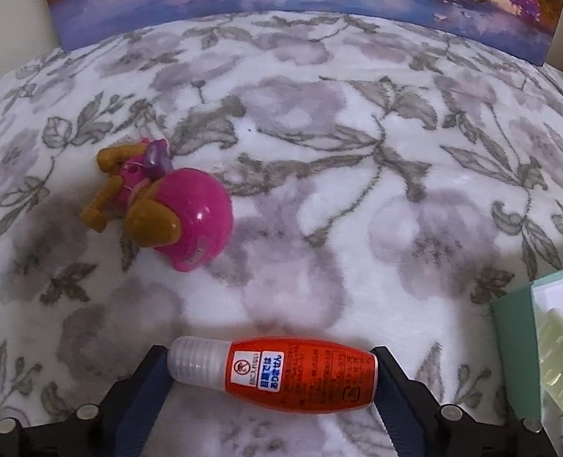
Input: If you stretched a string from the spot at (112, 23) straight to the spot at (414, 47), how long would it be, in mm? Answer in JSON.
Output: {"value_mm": 289}
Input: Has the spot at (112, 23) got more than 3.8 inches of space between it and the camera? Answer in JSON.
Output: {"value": true}
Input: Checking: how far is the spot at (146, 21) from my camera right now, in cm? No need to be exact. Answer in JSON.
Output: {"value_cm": 24}
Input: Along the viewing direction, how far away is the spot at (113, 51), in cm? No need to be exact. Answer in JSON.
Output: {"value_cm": 22}
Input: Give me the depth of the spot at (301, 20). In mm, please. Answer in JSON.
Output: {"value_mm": 237}
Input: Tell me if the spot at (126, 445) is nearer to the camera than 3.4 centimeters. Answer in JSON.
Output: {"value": false}
